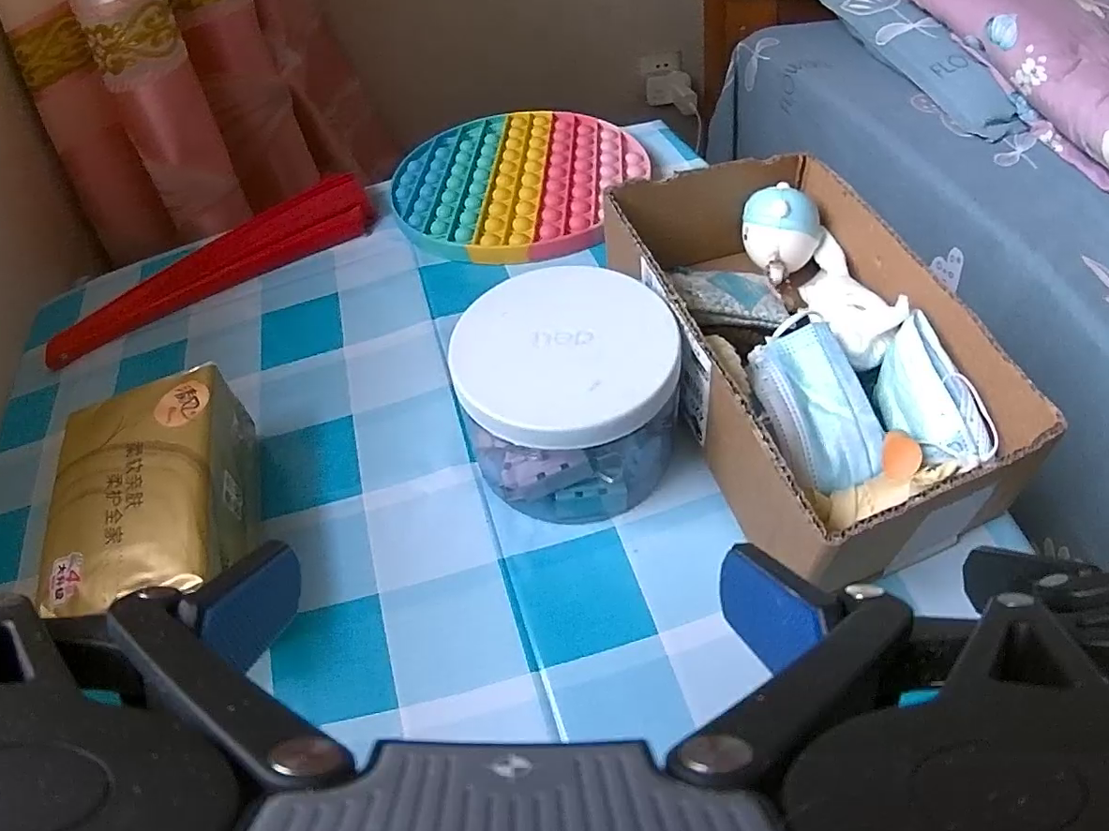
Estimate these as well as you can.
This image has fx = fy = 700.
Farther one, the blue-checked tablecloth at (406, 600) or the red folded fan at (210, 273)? That's the red folded fan.
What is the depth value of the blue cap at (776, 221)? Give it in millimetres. 352 millimetres or so.
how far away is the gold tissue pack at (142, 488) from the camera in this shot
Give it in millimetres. It's roughly 277 millimetres from the lens.
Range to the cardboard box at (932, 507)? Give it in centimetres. That's 22.3 centimetres.
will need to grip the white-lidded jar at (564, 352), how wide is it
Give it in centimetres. My estimate is 9.0 centimetres.
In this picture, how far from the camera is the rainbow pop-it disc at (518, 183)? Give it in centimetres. It's about 49.4 centimetres away.
